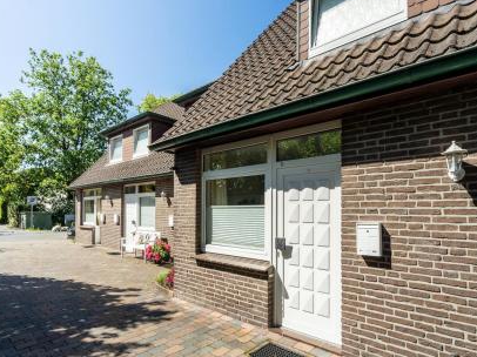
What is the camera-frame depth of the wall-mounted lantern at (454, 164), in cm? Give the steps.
Edges: (455, 141), (451, 180)
Real size across the view ≈ 37.5 cm
Apparent size = √((455 − 451)² + (180 − 141)²) = 39 px
Focal length ≈ 330 px
Depth = focal length × real size ÷ apparent size = 330 × 37.5 ÷ 39 = 317.3 cm
